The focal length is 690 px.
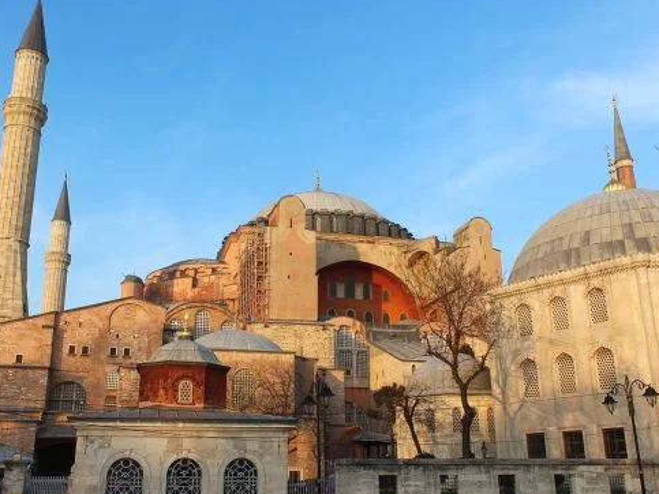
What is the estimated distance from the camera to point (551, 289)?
25663 mm

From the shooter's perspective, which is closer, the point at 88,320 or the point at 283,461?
the point at 283,461

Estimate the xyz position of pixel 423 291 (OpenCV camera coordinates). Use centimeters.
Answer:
(655, 310, 4834)

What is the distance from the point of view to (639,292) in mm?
23430

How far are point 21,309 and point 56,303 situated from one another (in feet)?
47.4

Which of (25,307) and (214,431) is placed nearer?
(214,431)

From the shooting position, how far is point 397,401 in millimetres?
28342

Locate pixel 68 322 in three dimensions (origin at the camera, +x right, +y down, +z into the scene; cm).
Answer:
(-1356, 394, 3580)

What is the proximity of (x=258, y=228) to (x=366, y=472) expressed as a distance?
30.0 metres

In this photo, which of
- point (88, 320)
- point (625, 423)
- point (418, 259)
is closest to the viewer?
point (625, 423)

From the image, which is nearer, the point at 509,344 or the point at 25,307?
the point at 509,344

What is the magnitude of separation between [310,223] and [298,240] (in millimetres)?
9997

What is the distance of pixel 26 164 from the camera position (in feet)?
133

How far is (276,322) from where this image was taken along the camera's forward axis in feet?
129

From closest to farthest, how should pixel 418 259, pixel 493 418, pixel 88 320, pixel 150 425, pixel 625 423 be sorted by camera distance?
pixel 150 425
pixel 625 423
pixel 493 418
pixel 88 320
pixel 418 259

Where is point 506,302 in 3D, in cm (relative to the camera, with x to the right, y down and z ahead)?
(690, 216, 2706)

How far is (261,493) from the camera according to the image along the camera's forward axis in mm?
16996

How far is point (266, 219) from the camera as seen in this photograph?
2138 inches

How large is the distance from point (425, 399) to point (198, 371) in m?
10.9

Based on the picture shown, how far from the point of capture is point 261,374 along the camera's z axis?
111ft

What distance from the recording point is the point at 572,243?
26380mm

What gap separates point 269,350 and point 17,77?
907 inches

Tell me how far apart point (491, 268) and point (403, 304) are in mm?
7310
